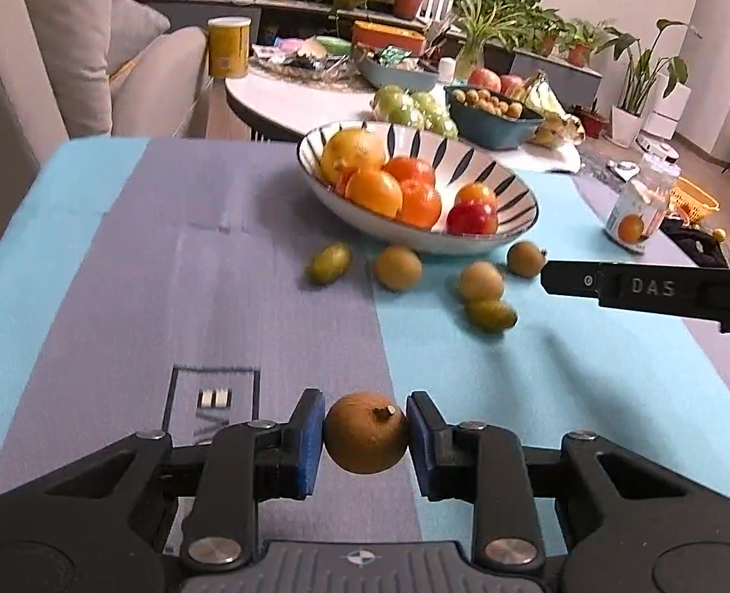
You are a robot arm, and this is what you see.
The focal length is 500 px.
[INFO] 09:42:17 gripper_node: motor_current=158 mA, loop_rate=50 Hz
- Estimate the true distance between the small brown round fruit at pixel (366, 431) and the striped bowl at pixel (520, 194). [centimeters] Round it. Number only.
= 30
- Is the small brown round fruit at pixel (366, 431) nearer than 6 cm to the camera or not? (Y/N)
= N.
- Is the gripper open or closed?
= Closed on a round fruit
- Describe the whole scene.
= A black gripper works above a table covered with a purple-grey and light blue cloth, where small fruits lie near a bowl of colourful fruit. Behind it is a round table holding more fruit and assorted items. A beige sofa is on the left, and potted plants stand in the background.
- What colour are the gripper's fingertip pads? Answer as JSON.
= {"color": "blue"}
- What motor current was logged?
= The logged motor current was 158 mA.
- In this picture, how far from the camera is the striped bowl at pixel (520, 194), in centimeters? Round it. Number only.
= 38
